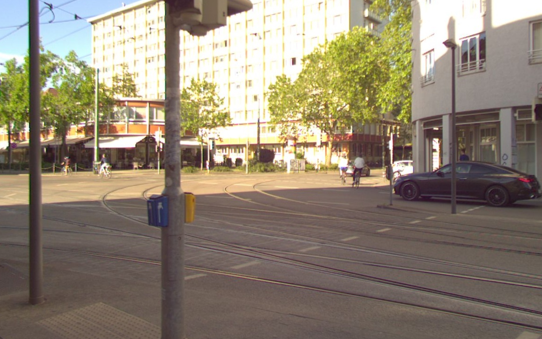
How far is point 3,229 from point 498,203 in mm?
14707

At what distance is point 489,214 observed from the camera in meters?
14.1

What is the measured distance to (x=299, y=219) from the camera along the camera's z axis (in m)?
13.3

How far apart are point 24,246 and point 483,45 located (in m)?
17.5

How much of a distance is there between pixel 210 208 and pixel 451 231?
9.86 metres

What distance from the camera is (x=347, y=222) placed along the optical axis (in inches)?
489

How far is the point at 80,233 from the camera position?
12.0m

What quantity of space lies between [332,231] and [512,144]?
1067 centimetres

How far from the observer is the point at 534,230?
33.6 ft

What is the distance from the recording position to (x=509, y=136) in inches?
704

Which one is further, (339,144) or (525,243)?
(339,144)

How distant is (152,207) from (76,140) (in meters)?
44.2

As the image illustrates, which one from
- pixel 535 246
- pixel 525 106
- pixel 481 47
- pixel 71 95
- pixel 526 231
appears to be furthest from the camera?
pixel 71 95

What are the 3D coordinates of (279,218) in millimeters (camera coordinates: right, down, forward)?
(248, 1418, 13899)

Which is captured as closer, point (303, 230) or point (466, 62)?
point (303, 230)

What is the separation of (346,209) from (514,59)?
28.9ft

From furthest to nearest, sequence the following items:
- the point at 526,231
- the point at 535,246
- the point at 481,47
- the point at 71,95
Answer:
the point at 71,95 → the point at 481,47 → the point at 526,231 → the point at 535,246

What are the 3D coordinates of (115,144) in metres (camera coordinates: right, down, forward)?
(-17.85, -2.77, 53.92)

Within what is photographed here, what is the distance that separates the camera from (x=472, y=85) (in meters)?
19.2

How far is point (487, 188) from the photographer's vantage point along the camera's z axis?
14.7 metres

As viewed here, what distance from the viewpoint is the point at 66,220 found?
15187mm

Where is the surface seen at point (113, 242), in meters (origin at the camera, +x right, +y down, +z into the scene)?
(-3.44, 1.54, 10.36)

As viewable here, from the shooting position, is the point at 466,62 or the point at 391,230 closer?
the point at 391,230
